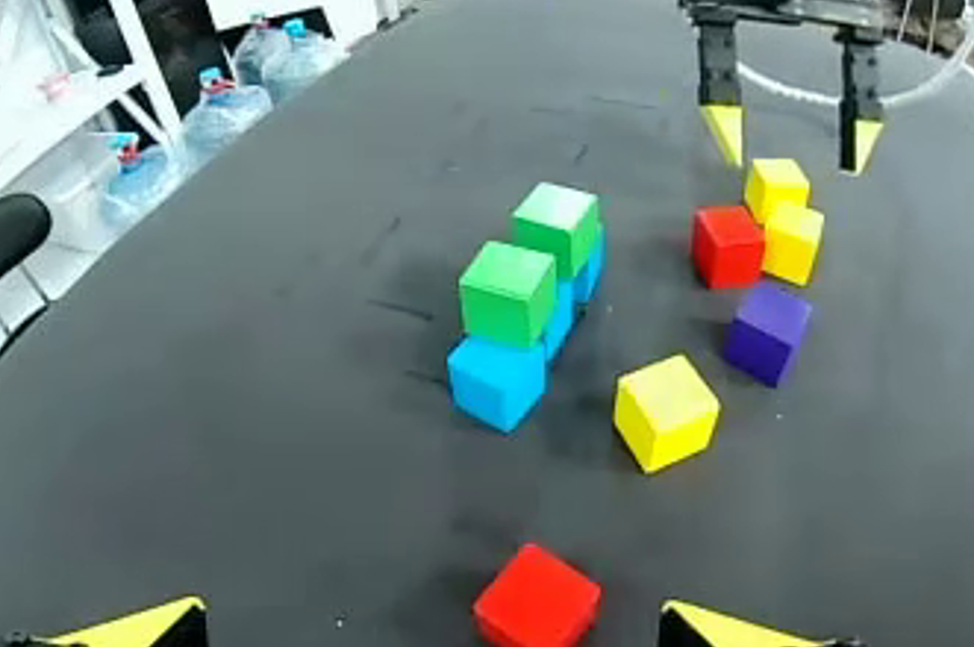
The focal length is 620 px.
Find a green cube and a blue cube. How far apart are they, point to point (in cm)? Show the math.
Green cube: at (507, 289), depth ≈ 23.5 cm
Blue cube: at (495, 377), depth ≈ 24.5 cm
Offset across the image ≈ 3.4 cm
Depth offset = 24.5 - 23.5 = 1.0 cm
Distance = √(offset across the image² + depth offset²) = √(3.4² + 1.0²) = 3.5 cm
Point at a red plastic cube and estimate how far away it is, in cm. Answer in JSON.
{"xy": [534, 613], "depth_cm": 18.4}
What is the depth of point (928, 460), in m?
0.212
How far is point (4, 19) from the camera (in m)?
1.324
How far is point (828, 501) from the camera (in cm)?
21.4
